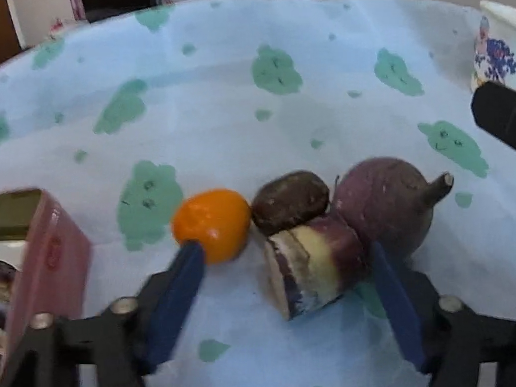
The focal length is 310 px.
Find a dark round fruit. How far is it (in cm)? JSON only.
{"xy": [289, 199], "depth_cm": 14.5}
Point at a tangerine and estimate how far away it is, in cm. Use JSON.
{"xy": [213, 224], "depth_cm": 13.2}
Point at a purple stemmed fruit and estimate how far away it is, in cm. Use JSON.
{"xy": [387, 206], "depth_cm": 12.0}
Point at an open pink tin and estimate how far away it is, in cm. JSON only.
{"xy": [45, 269], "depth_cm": 10.0}
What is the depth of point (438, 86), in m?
0.28
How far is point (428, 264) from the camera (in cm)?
14.2
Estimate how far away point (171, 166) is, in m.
0.19
